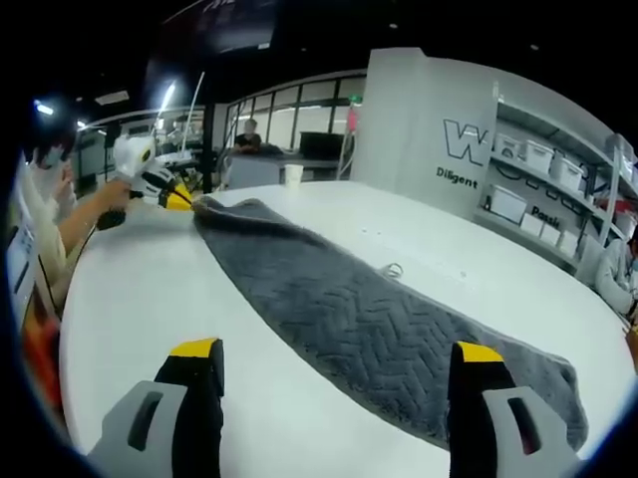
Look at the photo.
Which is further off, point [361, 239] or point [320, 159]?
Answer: Point [320, 159]
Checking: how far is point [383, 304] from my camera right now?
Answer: 24.2 centimeters
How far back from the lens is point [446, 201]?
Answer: 226.9 centimeters
